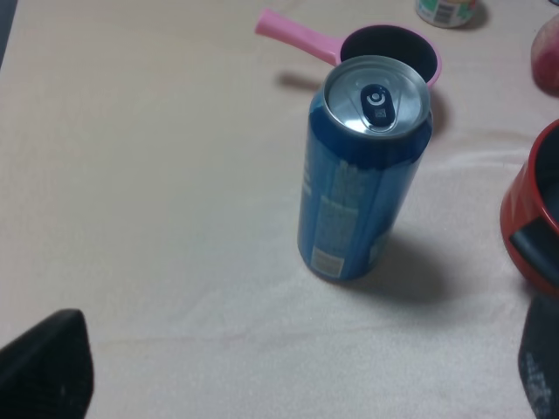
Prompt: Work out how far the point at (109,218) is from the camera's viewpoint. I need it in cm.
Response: 41.7

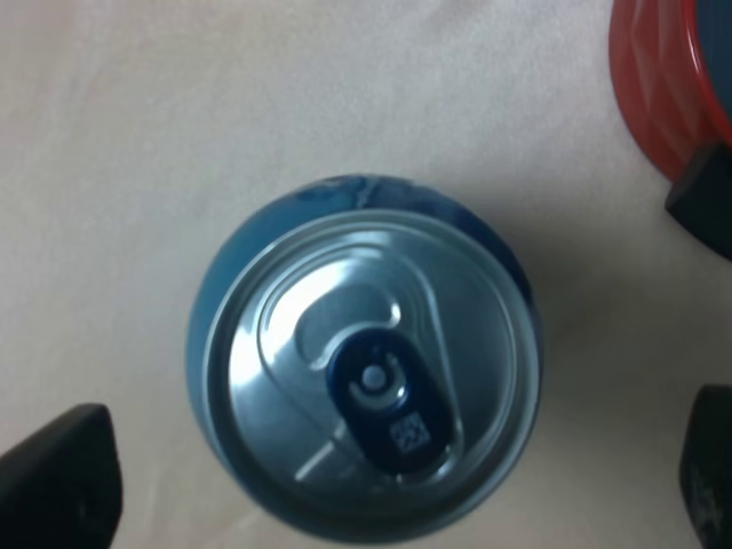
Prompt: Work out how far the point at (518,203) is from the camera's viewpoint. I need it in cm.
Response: 28.3

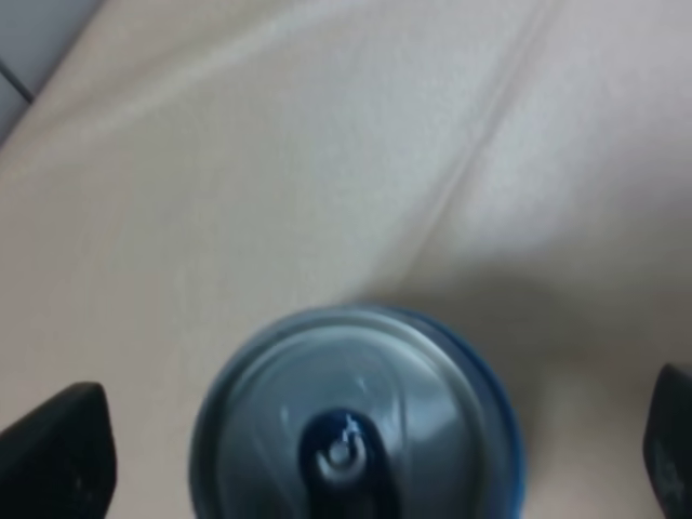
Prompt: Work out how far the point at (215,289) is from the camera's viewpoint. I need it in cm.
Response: 31.0

